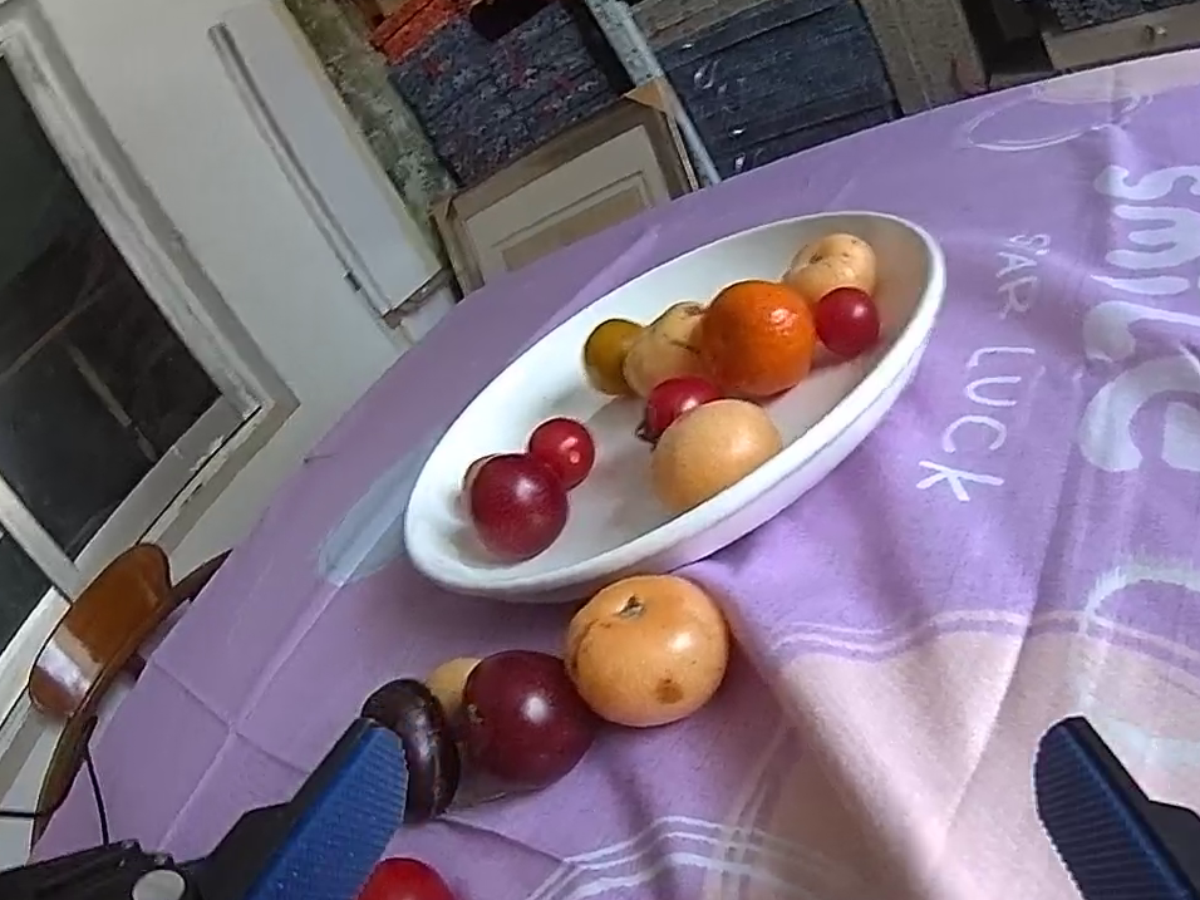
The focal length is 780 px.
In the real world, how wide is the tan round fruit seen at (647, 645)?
Around 4.4cm.
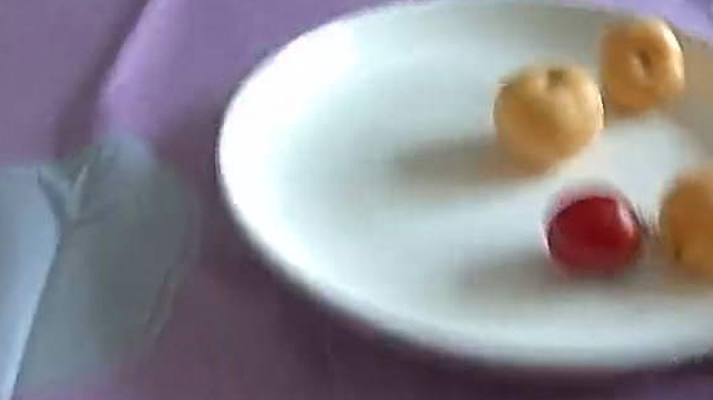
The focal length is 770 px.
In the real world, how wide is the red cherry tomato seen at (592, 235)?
Around 3.6cm.
